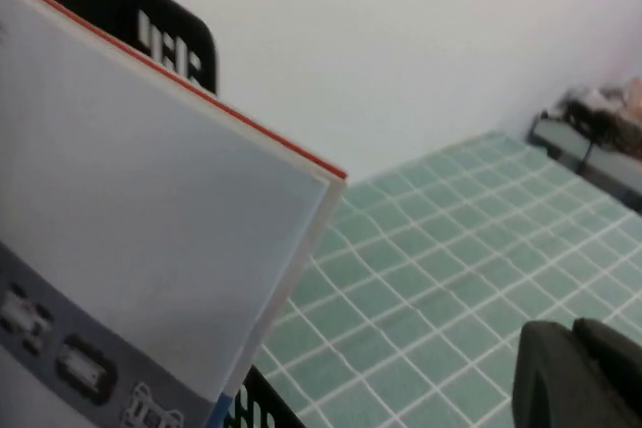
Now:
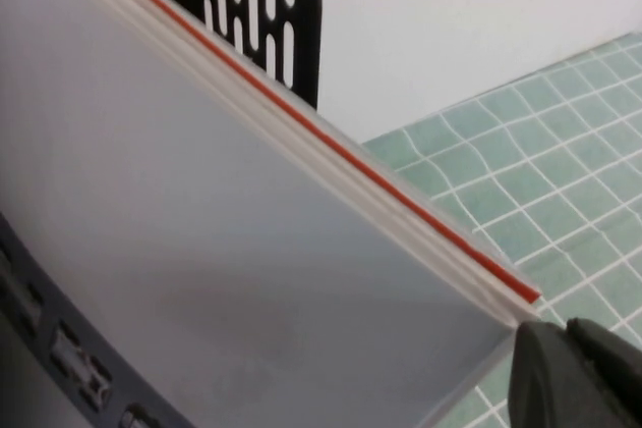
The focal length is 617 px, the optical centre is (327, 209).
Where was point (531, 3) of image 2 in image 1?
[399, 99]
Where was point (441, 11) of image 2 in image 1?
[325, 102]
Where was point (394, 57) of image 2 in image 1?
hidden
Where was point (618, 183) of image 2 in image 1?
[489, 238]
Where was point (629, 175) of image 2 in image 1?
[498, 232]
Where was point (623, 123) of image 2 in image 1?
[490, 195]
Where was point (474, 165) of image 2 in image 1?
[370, 229]
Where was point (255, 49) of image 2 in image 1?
hidden
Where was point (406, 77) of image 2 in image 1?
hidden
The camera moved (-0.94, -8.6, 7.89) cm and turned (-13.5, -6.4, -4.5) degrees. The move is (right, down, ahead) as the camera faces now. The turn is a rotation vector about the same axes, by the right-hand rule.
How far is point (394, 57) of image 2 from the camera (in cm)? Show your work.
Match in image 1: hidden, so can't triangulate
Estimated depth ≈ 47.9 cm
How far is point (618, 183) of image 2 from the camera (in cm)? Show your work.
Match in image 1: (489, 238)
Lens distortion: small
Without the rotation = (489, 238) rotated by (13.5, 6.4, 4.5) degrees = (571, 106)
Parallax in y = 106 - 183 = -77 px
Pixels from centre = 106 - 209 = -103 px
Depth = (focal length * move down - pixels from centre * move ahead) / parallax = (617 * (-8.6) - (-103) * 7.89) / (-77) = (-5306.2 - (-812.67)) / (-77) = -4493.53 / (-77) = 58.4 cm
